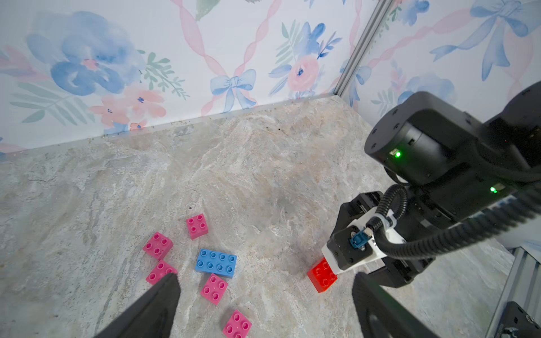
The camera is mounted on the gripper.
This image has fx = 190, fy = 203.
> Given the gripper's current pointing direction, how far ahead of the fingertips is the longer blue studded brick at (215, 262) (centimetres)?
The longer blue studded brick at (215, 262) is 15.7 cm ahead.
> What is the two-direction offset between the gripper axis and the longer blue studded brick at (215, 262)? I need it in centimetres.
Aligning the claw with the longer blue studded brick at (215, 262) in the end effector's frame takes 8.5 cm to the left and 18.2 cm down.
